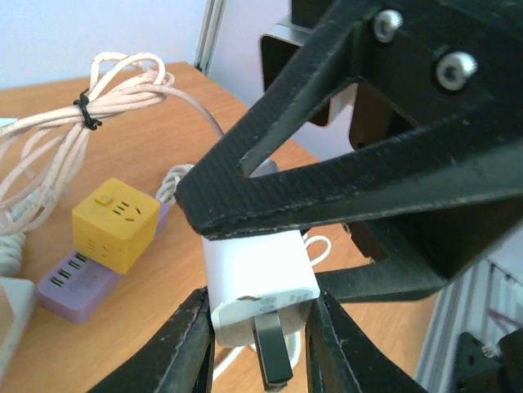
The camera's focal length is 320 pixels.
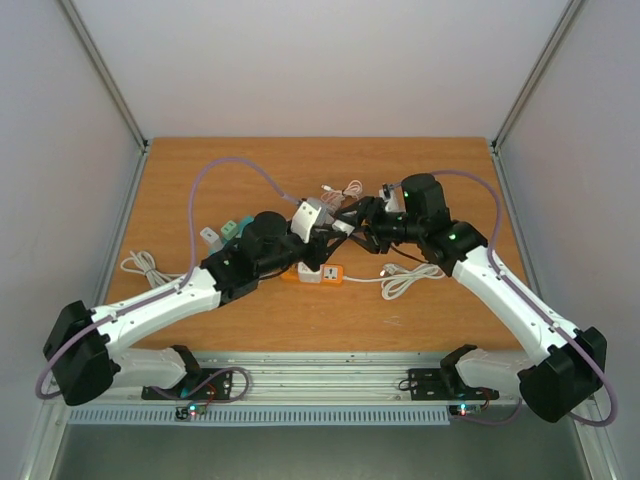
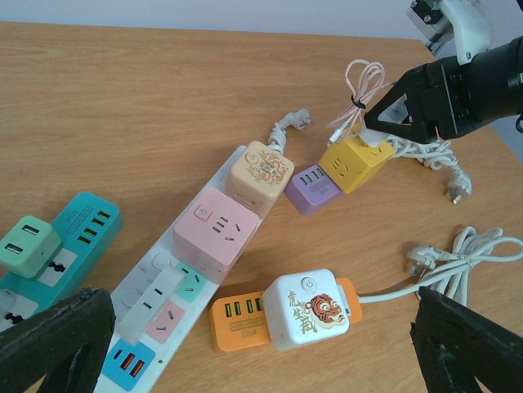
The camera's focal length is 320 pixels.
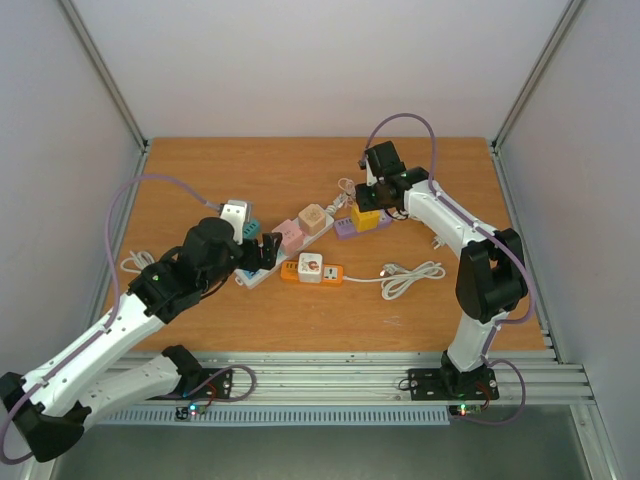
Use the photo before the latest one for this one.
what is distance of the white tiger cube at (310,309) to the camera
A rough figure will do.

About 265 mm.

